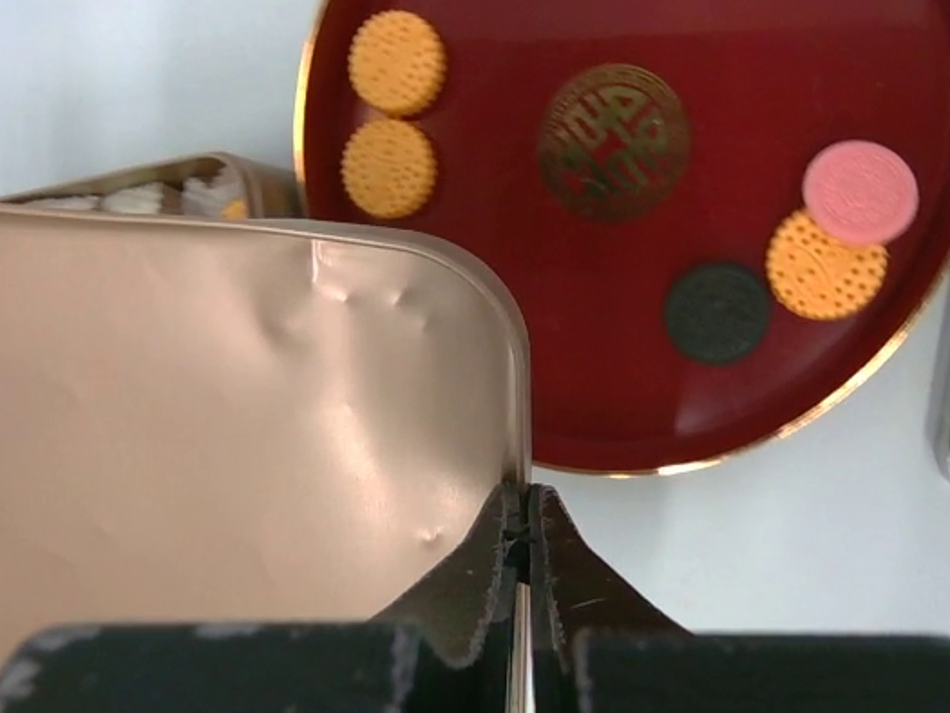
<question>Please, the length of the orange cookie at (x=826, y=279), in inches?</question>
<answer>1.8 in</answer>
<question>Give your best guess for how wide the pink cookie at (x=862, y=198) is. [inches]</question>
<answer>1.7 in</answer>
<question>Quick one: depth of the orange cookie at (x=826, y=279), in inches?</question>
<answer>11.7 in</answer>
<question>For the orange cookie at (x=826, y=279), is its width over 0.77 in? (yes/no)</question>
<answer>yes</answer>
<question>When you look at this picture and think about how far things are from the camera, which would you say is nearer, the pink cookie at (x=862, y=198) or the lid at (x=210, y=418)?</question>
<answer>the lid</answer>
